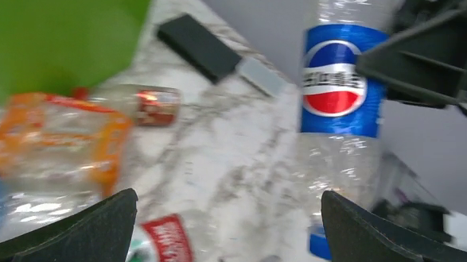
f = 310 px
Which half of the photo, right or left, would you crop off to get rid of the Pepsi bottle located at (352, 11)?

right

Scrolling through this picture from its upper end, which of the Pepsi bottle located at (352, 11) or the label located at (340, 103) do you come across first?

the Pepsi bottle

